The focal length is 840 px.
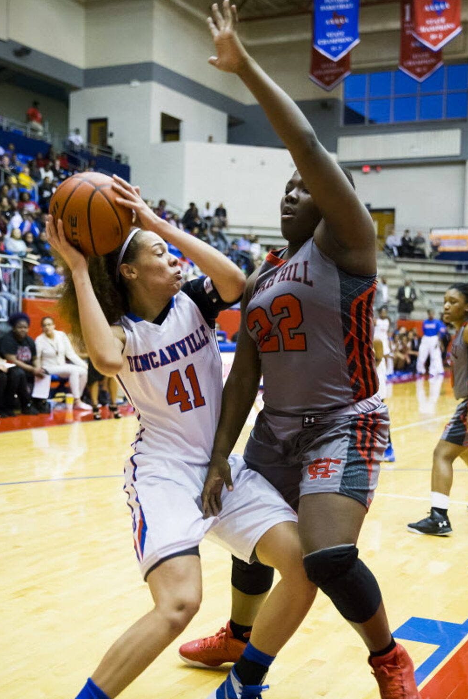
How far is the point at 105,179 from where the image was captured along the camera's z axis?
2.60 meters

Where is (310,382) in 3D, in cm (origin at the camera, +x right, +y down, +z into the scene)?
(23, 10, 254)

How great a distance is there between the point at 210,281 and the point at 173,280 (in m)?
0.17

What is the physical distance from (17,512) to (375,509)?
8.13 feet

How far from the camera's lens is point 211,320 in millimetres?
2818

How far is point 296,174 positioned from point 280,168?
26.9m

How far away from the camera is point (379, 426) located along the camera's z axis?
8.50 feet

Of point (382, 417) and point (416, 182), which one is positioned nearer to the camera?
point (382, 417)

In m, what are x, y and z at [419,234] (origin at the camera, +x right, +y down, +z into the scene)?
(6.48, -4.00, 29.53)

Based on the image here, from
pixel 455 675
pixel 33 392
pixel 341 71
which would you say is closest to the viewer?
pixel 455 675

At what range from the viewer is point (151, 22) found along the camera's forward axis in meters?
26.9

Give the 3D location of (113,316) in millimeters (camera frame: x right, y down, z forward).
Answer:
(-377, -103, 2665)

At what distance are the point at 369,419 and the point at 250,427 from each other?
752 cm

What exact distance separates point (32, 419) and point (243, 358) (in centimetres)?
808

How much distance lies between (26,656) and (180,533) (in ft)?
3.95

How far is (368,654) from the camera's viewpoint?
330cm

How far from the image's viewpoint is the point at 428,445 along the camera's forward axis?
30.0ft

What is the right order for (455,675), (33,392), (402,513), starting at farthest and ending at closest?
(33,392)
(402,513)
(455,675)

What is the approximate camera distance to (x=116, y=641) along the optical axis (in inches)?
88.2

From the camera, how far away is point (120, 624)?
3503 mm

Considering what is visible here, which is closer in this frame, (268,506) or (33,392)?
(268,506)

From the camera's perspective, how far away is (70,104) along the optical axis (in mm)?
28252

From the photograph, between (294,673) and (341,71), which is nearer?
(294,673)
